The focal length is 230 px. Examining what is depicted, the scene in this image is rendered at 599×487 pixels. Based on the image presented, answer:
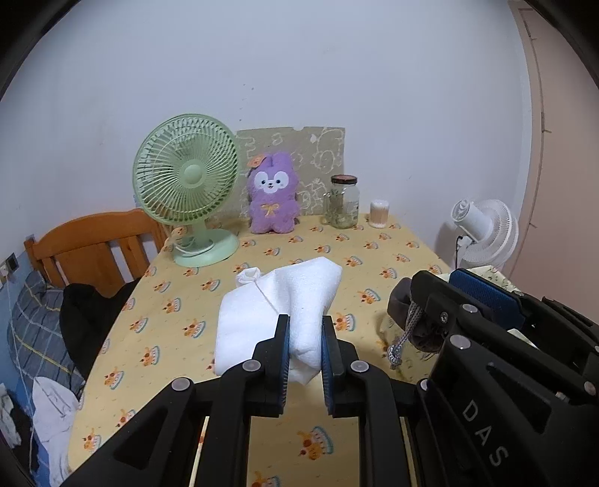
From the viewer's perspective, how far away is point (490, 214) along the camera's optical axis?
0.628 metres

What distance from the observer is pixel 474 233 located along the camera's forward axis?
0.642 m

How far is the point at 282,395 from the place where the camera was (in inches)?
2.71

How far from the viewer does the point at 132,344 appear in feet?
0.941

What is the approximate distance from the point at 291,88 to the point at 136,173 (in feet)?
1.550

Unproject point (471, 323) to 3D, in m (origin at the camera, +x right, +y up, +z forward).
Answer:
(0.059, -0.021, 0.062)

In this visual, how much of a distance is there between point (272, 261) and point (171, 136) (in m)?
0.329

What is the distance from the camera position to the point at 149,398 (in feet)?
0.702

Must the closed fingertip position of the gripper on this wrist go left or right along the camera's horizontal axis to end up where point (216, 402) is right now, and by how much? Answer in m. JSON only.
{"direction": "left", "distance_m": 0.025}

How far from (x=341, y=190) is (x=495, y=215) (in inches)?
23.68

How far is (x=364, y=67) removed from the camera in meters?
0.493

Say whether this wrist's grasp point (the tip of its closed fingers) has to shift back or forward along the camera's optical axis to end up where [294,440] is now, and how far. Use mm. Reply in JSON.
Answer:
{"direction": "forward", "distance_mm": 60}

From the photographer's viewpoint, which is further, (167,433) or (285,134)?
(285,134)

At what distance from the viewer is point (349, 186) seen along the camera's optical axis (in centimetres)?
57.9

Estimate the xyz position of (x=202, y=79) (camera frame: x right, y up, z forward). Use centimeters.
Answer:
(-28.2, 51.5, 45.3)

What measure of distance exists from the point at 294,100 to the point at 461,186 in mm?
710

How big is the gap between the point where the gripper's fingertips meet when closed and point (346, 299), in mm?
268

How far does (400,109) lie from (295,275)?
0.739 metres

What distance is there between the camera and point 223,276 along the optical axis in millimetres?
452

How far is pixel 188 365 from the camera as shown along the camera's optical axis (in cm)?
26.9

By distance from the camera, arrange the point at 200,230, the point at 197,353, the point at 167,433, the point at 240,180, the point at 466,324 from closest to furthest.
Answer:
the point at 167,433, the point at 466,324, the point at 197,353, the point at 200,230, the point at 240,180

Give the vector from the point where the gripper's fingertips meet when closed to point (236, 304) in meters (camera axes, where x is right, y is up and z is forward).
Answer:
(-0.042, 0.008, 0.012)

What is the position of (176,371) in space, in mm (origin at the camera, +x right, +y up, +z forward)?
(-173, -151, 258)

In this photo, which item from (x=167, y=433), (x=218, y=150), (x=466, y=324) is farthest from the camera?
(x=218, y=150)

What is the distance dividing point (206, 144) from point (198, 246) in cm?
25.0

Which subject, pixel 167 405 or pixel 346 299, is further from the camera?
pixel 346 299

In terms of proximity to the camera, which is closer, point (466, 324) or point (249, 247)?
point (466, 324)
